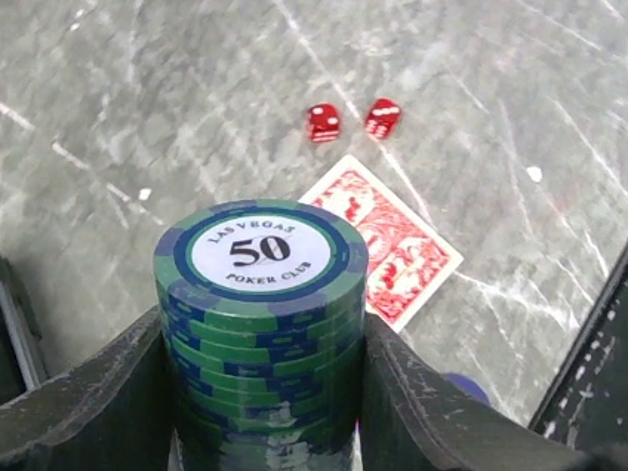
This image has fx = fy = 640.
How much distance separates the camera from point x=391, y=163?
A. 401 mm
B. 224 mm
A. 401 mm
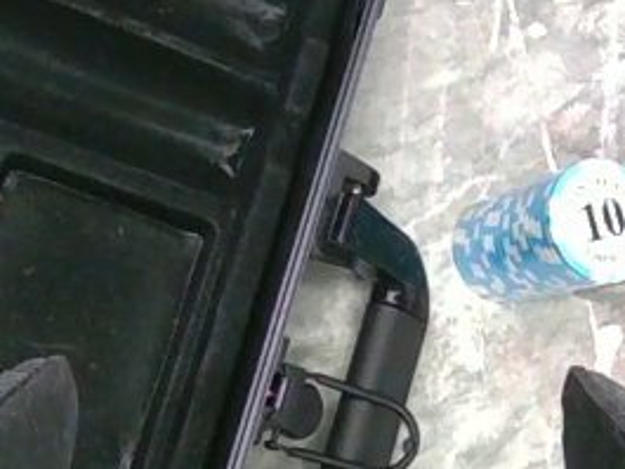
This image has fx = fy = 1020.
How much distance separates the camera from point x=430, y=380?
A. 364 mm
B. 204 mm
A. 364 mm
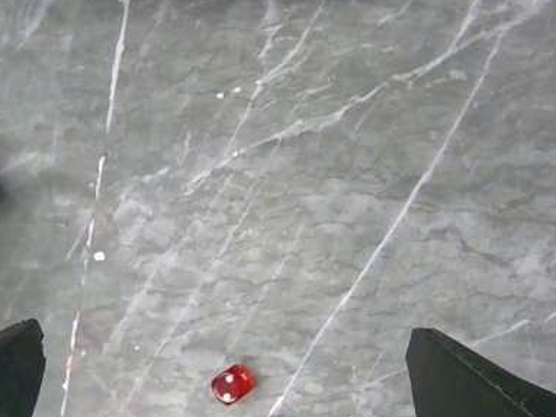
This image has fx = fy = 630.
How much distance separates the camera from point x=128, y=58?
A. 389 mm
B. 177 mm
A. 389 mm
